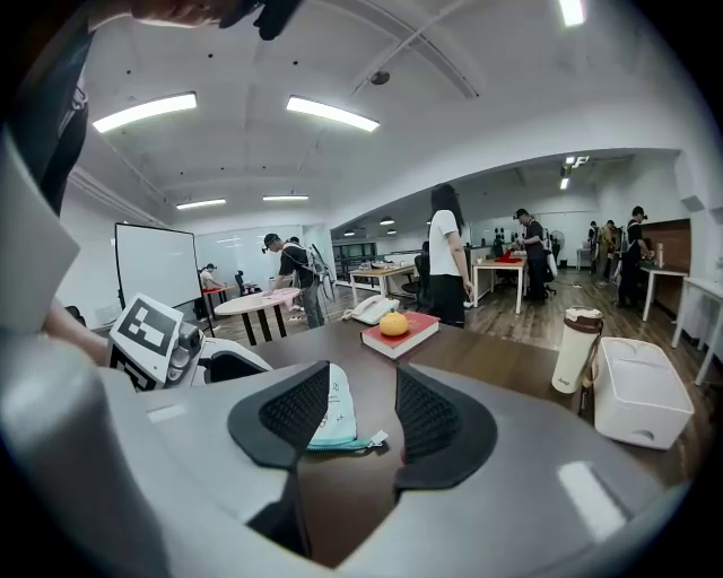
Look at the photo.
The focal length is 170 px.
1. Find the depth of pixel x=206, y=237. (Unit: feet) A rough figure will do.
11 feet
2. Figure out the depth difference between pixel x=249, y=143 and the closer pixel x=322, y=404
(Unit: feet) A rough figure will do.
7 feet
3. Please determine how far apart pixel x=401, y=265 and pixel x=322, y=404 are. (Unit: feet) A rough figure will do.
10 feet
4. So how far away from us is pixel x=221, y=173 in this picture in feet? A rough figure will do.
9 feet
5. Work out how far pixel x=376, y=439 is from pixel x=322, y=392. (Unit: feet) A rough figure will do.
1 foot
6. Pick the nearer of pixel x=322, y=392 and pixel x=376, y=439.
pixel x=322, y=392
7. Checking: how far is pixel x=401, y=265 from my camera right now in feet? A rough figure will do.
10 feet
